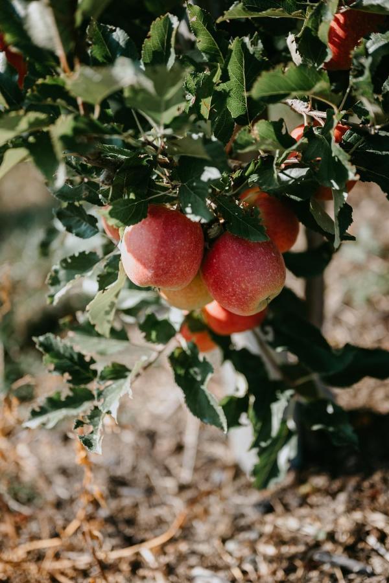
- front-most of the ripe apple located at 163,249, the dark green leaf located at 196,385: ripe apple
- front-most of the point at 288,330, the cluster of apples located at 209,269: cluster of apples located at 209,269
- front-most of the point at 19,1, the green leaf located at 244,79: point at 19,1
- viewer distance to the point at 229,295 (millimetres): 652
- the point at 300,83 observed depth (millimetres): 559
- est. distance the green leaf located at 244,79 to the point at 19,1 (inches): 8
